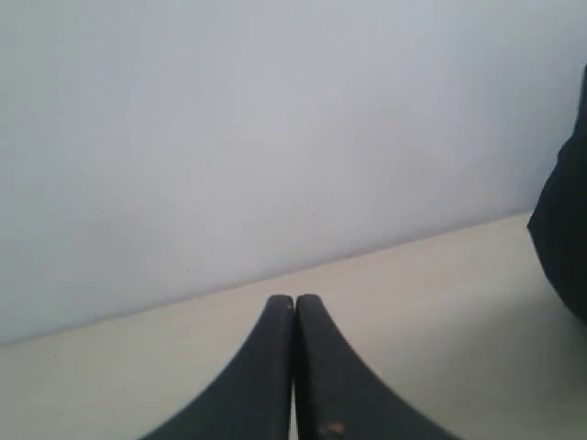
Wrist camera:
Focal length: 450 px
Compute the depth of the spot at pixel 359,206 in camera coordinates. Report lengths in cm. 70.8 cm.
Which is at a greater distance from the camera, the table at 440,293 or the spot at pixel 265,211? The spot at pixel 265,211.
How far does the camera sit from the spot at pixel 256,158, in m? 0.662 m.
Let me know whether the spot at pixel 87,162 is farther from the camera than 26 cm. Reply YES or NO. YES.
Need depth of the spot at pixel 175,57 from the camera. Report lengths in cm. 60.4 cm.
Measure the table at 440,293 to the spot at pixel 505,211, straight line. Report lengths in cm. 25.0 cm.
